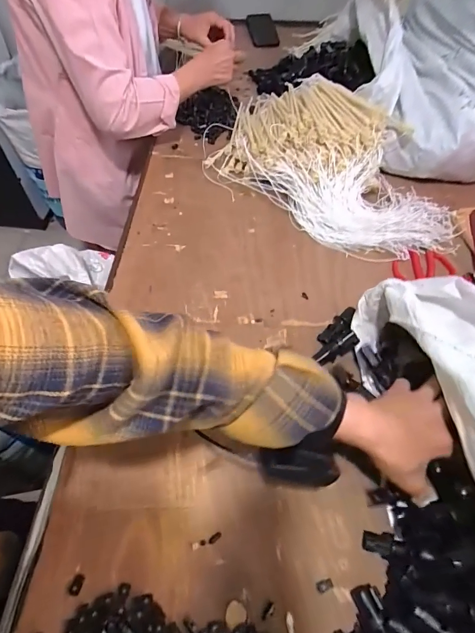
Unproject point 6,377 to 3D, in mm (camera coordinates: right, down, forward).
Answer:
(-116, 31, 182)

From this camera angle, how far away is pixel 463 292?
37.7 centimetres

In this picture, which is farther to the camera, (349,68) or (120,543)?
(349,68)

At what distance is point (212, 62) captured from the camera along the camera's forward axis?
0.762 metres

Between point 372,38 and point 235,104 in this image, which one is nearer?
point 372,38

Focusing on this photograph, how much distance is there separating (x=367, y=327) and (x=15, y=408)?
410 mm

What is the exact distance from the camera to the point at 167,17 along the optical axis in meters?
0.829

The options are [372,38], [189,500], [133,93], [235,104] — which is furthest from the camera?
[235,104]

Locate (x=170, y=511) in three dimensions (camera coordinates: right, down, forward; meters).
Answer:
(-0.069, 0.201, 0.371)

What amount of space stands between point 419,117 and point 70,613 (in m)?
0.848

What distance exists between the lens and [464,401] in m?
0.304

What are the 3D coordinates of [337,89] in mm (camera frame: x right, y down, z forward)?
(202, -457, 726)

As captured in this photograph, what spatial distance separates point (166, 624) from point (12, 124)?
121.1cm

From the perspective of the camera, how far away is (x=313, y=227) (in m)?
0.613

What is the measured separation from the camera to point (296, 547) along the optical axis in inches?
13.99

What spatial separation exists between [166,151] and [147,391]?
63.8 centimetres

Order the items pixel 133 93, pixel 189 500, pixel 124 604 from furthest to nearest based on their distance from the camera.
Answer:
pixel 133 93, pixel 189 500, pixel 124 604

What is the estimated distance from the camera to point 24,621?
12.23 inches

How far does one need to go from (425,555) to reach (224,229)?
49.8cm

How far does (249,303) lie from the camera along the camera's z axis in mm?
523

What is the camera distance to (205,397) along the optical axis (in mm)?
263

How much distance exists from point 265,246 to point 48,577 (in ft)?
1.645

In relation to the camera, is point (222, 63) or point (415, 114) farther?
point (222, 63)
